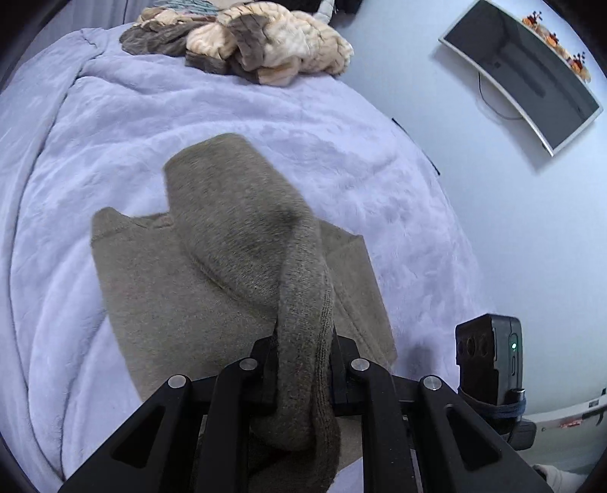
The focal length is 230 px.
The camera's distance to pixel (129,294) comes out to 14.8 centimetres.
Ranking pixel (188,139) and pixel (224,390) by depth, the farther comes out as pixel (188,139).
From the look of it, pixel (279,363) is 8.1 centimetres from the camera.
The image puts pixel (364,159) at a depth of 31.7 centimetres.
